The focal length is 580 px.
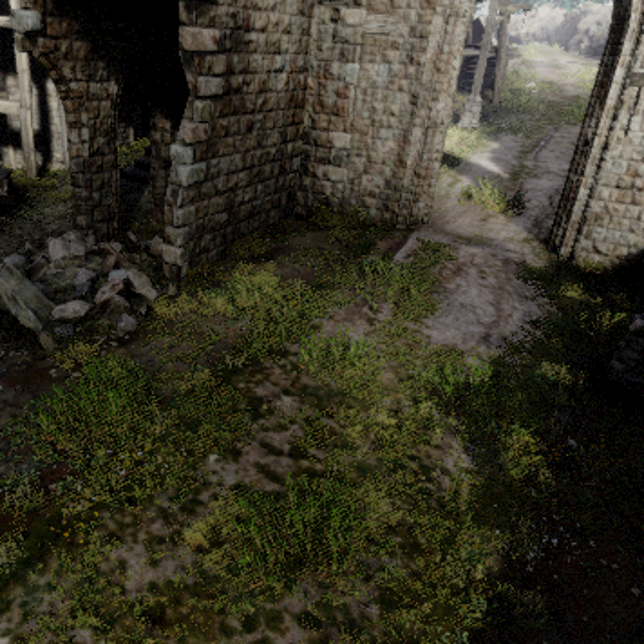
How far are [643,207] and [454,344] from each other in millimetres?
5946

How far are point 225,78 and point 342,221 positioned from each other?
5.11 metres

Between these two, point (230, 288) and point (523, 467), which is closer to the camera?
point (523, 467)

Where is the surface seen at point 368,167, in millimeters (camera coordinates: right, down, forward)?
(1134, -4079, 15454)

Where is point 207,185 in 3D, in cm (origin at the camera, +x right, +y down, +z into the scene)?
(-250, -293, 1216)

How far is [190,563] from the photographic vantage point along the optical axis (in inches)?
254

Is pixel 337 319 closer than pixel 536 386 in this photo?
No

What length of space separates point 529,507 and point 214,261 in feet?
27.6

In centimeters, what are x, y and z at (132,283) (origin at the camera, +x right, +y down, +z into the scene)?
(-389, -79, 1141)

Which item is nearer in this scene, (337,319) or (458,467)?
(458,467)

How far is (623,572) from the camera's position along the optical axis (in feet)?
23.4

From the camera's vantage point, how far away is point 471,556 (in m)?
7.03

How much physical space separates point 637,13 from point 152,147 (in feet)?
36.7

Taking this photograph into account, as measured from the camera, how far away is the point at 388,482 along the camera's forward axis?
778 cm

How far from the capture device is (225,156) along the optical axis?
12.5 meters

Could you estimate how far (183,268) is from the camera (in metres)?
12.2

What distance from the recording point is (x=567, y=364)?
423 inches

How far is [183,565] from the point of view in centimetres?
642

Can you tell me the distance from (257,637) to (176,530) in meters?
1.61

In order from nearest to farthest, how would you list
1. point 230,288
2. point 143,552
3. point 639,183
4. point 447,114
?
point 143,552 < point 230,288 < point 639,183 < point 447,114

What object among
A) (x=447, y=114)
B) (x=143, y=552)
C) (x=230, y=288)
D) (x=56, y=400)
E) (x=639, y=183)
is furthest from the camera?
(x=447, y=114)

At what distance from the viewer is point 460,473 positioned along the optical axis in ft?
26.5

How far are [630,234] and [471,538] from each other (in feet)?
30.5
